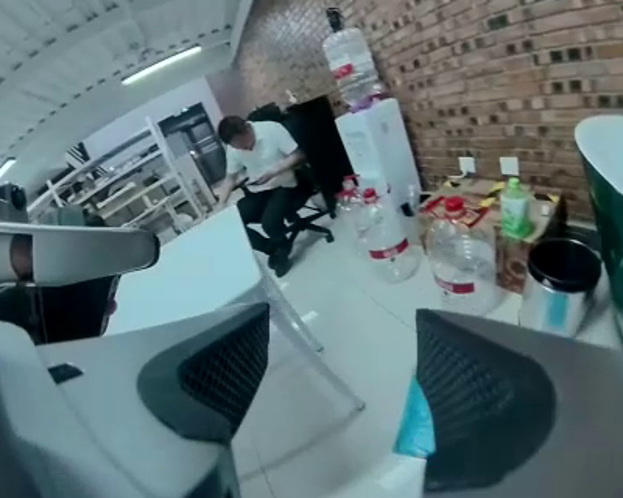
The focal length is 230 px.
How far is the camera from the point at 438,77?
0.841m

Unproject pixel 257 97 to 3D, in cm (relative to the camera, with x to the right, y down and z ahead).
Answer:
(-95.8, -244.8, 330.6)

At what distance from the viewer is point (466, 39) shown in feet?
1.961

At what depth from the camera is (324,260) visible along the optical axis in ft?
5.188

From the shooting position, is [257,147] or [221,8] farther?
[221,8]

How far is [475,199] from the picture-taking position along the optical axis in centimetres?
90.5

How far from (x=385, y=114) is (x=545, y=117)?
0.793 m

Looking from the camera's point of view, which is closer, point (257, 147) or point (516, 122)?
point (516, 122)

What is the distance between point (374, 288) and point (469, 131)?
0.945m

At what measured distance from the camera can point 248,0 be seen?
170.6 cm

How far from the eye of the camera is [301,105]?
66.80 inches

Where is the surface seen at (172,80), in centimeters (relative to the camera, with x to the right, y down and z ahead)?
(-252.7, -274.4, 309.3)

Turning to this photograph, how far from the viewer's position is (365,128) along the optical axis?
1.093 meters

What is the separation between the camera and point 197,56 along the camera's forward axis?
3.039m

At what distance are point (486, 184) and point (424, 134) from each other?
0.480 m

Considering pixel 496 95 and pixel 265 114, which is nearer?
pixel 496 95

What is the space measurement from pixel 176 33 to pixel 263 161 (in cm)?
305.7

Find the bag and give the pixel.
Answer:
(416,420)
